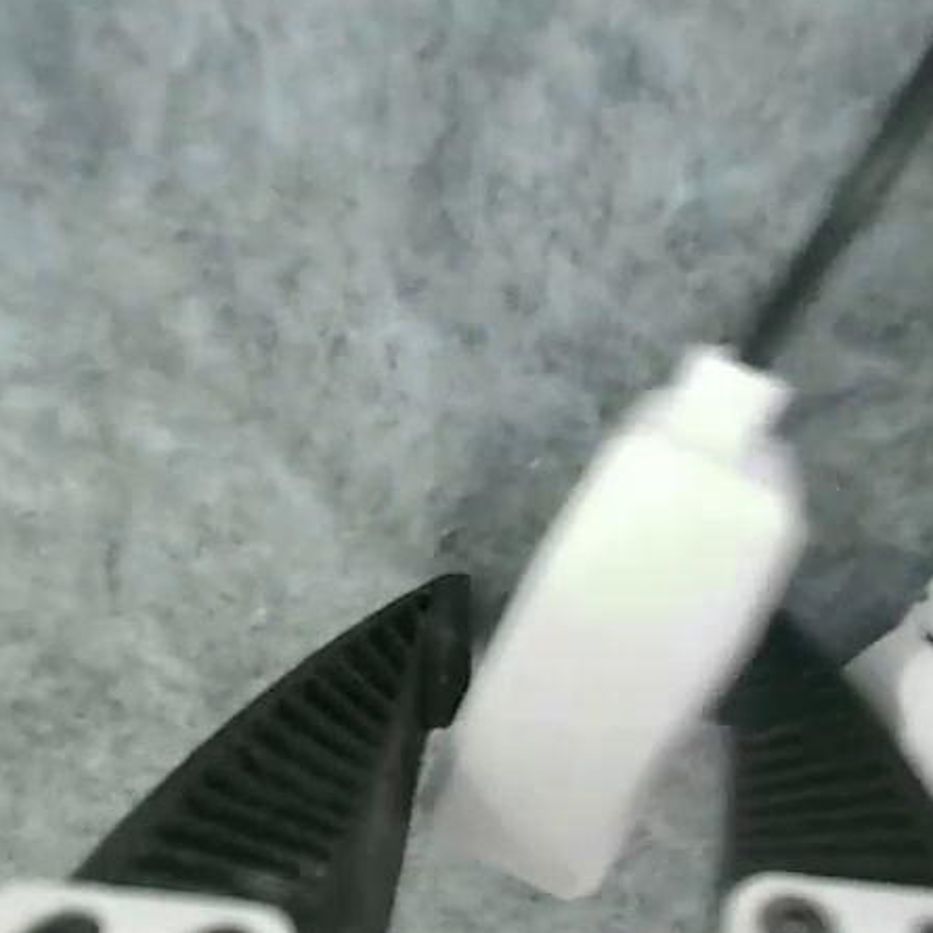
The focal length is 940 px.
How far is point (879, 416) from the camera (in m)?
0.110
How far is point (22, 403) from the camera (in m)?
0.107
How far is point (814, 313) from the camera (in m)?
0.105
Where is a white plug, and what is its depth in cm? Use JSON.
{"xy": [653, 583], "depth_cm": 9.4}
